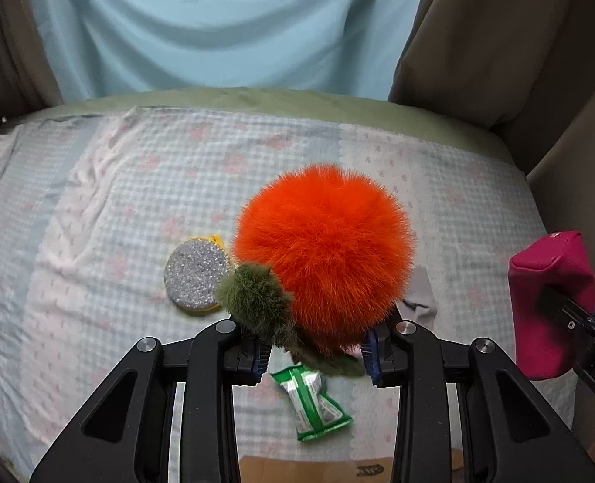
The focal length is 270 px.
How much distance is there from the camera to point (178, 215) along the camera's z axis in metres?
0.400

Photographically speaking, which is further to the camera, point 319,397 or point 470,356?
point 319,397

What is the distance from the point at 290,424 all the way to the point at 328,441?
5.8cm

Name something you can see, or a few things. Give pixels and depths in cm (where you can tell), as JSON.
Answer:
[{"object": "green furry leaf", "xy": [256, 302], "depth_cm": 7.6}, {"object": "pouch", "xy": [532, 328]}, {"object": "fluffy orange pom-pom", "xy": [323, 257], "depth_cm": 8.0}, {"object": "small grey cloth", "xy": [421, 296], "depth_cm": 37.6}, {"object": "checked sheet", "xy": [99, 213], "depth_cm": 38.6}, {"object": "green packet", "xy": [312, 400], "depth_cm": 27.9}]

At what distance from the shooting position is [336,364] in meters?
0.090

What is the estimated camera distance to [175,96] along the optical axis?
515mm

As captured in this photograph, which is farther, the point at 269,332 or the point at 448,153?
the point at 448,153

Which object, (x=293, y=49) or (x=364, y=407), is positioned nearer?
(x=364, y=407)

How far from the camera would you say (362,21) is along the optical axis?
538 millimetres

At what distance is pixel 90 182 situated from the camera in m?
0.408

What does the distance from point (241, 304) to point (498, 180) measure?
650 mm

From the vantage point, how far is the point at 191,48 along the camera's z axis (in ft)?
1.973

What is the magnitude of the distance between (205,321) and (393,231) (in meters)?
0.321

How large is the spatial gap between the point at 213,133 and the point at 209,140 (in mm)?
18

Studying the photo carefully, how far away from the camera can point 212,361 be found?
6.7 centimetres

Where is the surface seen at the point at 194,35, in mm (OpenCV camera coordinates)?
(-315, -577, 564)

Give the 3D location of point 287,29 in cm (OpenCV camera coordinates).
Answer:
(-3.9, -57.2, 56.9)

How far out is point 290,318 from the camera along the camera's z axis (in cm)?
7.9
